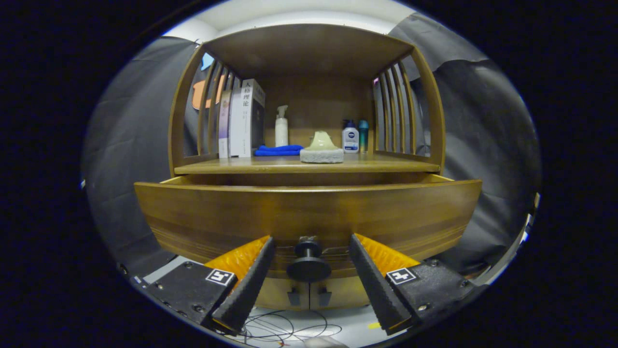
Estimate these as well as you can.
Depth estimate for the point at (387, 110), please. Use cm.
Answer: 43.1 centimeters
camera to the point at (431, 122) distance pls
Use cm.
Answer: 24.4 centimeters
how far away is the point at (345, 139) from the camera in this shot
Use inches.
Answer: 20.7 inches
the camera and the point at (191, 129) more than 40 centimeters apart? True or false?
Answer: true
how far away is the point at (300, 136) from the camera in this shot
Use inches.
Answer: 21.6 inches
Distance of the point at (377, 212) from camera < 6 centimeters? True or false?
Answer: false
